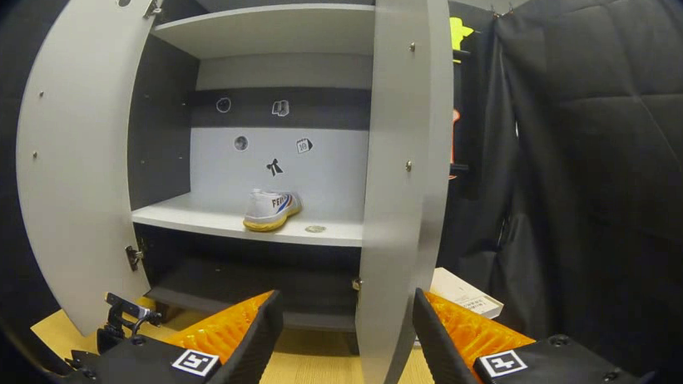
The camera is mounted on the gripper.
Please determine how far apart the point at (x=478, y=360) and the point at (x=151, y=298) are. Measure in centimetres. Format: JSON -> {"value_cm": 60.6}
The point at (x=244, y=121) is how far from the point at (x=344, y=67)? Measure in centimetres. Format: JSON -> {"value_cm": 31.3}
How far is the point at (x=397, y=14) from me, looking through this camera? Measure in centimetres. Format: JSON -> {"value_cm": 20.5}
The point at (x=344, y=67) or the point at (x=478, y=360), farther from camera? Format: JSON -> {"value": "point at (x=344, y=67)"}
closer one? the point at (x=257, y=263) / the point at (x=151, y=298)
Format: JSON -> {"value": "point at (x=151, y=298)"}
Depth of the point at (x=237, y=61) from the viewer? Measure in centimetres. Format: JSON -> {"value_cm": 62.5}
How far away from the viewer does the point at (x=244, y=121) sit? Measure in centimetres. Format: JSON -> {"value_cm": 66.5}
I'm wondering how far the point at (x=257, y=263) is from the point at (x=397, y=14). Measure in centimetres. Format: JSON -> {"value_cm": 68.3}
